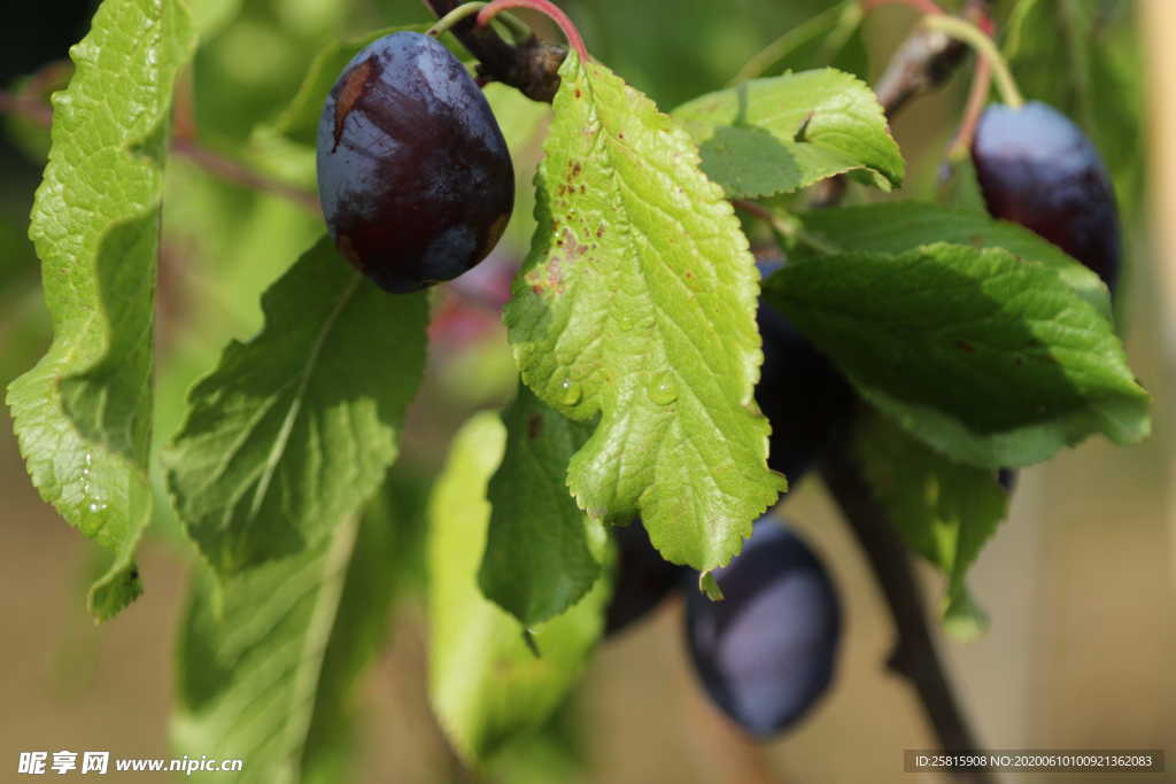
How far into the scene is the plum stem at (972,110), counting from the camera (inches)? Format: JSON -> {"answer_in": 13.4}
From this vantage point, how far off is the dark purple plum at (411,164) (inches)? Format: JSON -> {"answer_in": 10.2}
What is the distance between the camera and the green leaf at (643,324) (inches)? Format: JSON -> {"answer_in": 10.1}
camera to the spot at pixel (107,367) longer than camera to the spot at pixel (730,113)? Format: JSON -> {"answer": false}
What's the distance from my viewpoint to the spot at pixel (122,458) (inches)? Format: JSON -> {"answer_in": 9.8}
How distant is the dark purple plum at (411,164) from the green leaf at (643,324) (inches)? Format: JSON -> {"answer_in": 1.6}
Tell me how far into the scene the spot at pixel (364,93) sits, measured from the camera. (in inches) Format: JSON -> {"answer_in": 10.4}
